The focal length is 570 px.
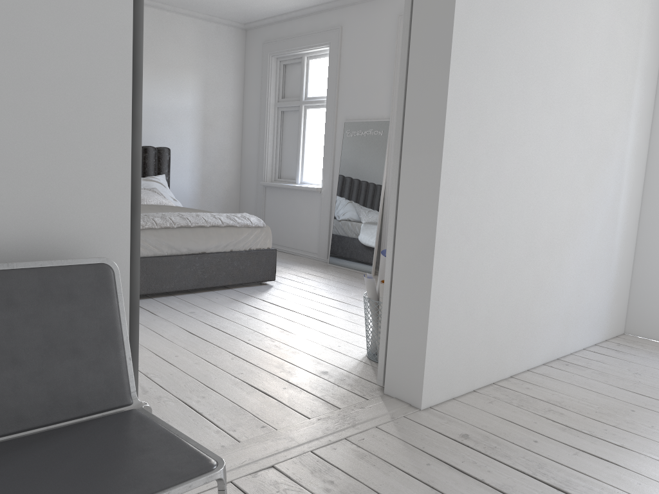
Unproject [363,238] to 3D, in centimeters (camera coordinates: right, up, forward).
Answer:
(34, 7, 581)

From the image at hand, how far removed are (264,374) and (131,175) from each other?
155cm

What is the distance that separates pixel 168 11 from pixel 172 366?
512 centimetres

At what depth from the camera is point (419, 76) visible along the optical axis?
97.0 inches

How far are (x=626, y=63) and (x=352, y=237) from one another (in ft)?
10.1

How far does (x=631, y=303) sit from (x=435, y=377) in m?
2.20

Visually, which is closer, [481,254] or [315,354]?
[481,254]

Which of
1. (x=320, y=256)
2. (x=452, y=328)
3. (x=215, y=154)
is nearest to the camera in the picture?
(x=452, y=328)

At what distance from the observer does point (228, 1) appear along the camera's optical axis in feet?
20.6

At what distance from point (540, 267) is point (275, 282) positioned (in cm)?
259

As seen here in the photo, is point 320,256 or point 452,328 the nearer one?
point 452,328

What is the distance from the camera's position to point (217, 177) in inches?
290

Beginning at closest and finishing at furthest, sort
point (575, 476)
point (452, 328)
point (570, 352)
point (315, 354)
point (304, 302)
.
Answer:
1. point (575, 476)
2. point (452, 328)
3. point (315, 354)
4. point (570, 352)
5. point (304, 302)

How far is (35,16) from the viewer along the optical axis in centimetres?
131

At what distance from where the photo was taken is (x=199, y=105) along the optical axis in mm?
7059

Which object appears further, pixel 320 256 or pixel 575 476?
pixel 320 256

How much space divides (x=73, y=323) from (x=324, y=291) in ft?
11.7

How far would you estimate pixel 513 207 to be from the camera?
9.29 feet

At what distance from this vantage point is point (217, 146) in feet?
24.0

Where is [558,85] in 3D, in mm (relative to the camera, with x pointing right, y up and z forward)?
(1191, 827, 2963)

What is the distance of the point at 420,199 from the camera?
98.1 inches

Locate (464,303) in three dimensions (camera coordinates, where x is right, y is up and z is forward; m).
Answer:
(0.63, -0.27, 2.66)

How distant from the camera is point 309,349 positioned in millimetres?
3295
